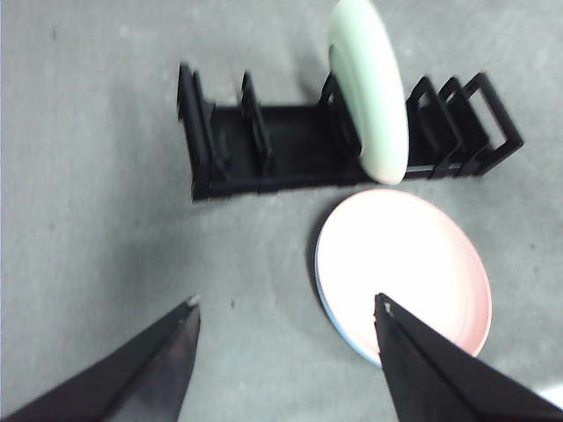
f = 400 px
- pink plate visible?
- yep
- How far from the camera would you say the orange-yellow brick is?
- I don't see any orange-yellow brick in this image.
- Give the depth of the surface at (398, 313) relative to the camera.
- 4 in from the camera.
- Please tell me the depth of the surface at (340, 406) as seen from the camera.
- I'd estimate 15 in.
